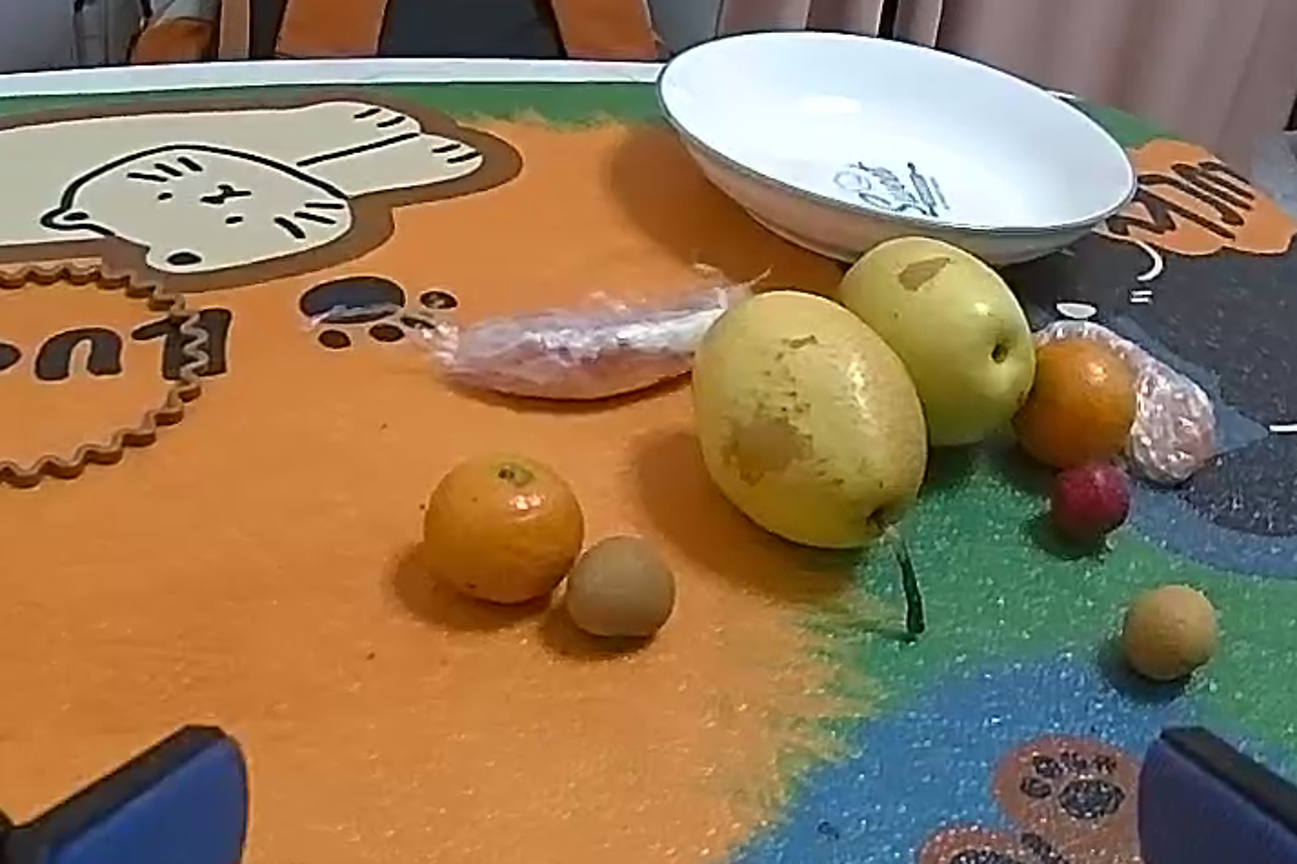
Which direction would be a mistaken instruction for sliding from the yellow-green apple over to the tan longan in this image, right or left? Left.
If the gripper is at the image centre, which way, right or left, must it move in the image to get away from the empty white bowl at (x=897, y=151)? Left.
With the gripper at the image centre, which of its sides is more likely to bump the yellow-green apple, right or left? Right.
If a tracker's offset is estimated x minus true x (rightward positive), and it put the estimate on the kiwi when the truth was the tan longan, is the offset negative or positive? Negative.
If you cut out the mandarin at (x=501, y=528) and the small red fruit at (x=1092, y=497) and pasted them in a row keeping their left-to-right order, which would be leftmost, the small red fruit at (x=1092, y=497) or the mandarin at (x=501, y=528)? The mandarin.
